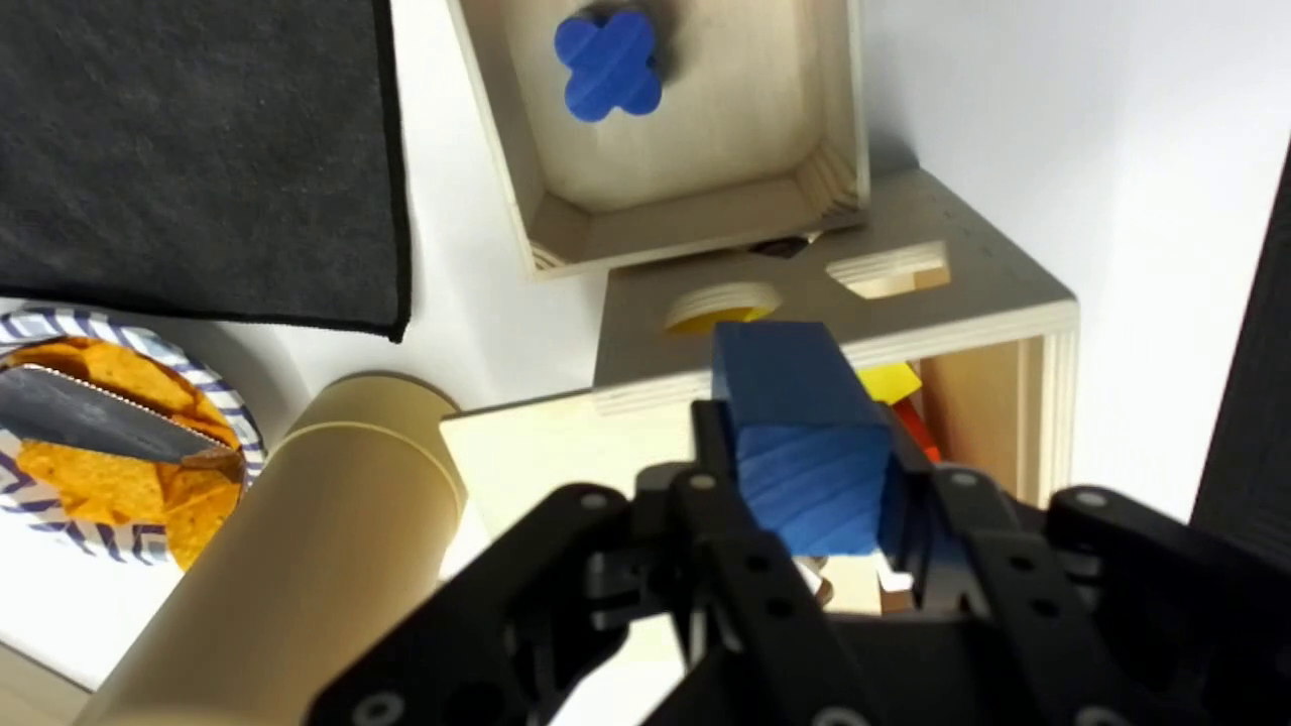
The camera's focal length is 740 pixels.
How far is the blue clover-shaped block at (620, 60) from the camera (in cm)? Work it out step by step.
Real span ≈ 3.3 cm
Endpoints: (566, 69), (657, 55)
Span in pixels = √((657 - 566)² + (69 - 55)²) = 92 px
Distance from the camera = focal length × real span / span in pixels = 740 × 3.3 / 92 = 26.5 cm
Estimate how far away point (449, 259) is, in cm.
34.9
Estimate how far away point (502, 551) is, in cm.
10.6
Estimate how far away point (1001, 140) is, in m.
0.320
